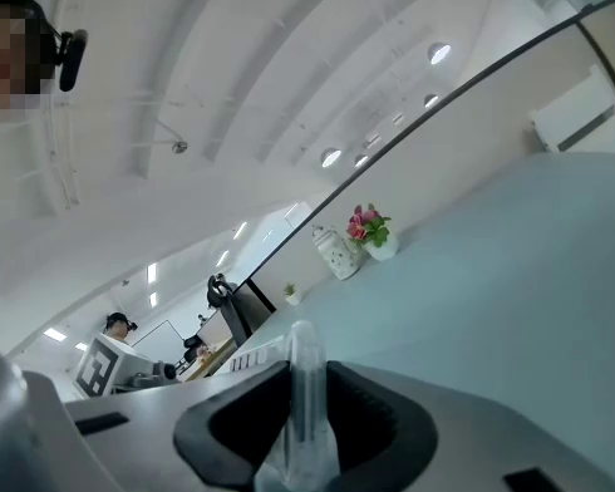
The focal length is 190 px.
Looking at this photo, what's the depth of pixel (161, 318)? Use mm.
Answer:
4156 millimetres
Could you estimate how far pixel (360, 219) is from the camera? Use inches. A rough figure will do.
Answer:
17 inches
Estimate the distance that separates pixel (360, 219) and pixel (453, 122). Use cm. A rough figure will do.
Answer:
39 centimetres
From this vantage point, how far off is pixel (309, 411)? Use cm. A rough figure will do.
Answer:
8 centimetres
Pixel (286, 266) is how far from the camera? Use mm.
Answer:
867 millimetres
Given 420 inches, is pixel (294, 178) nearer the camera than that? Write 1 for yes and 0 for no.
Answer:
1
